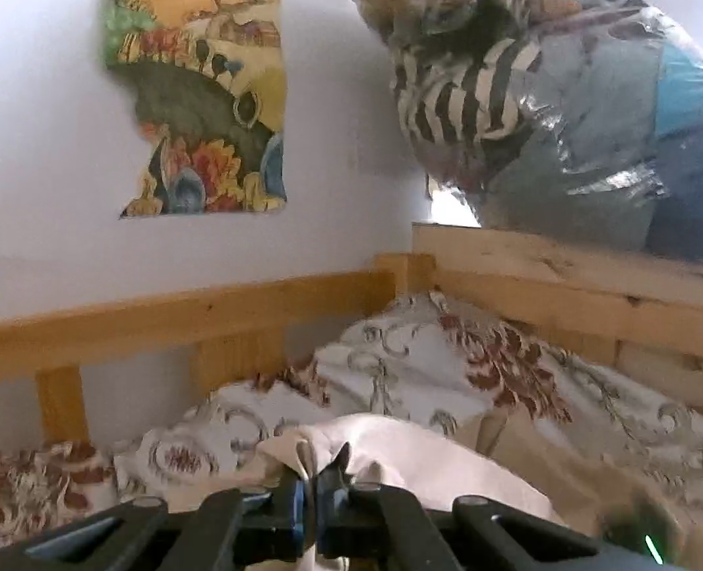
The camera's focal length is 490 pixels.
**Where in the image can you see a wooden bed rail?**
(107,333)

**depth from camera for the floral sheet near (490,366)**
Somewhere near 539 millimeters.

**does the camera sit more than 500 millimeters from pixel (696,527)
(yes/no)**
no

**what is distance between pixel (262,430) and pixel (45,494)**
228 millimeters or so.

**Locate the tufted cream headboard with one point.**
I don't see any tufted cream headboard in this image.

